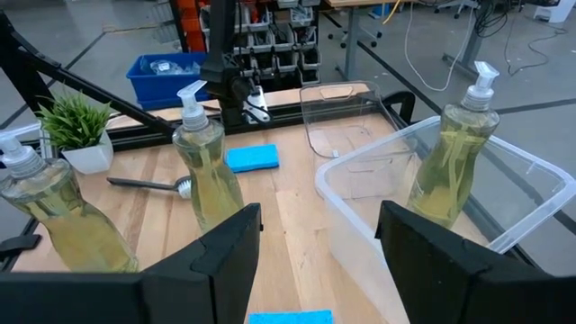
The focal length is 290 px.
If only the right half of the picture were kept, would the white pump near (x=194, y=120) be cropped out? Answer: Yes
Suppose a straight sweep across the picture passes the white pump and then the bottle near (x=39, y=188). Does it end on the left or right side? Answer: Left
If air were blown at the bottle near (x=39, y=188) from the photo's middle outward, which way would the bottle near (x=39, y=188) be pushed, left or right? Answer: Left
